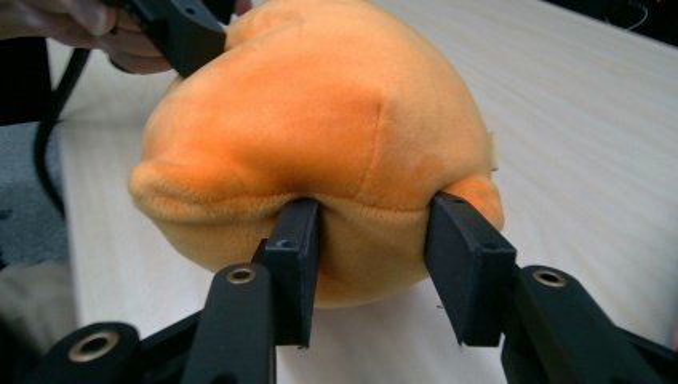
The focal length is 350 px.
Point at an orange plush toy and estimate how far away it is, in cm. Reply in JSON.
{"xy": [325, 116], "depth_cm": 10.3}
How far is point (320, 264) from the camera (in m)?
0.10
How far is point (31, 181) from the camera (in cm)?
123.6
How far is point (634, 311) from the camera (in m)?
0.18
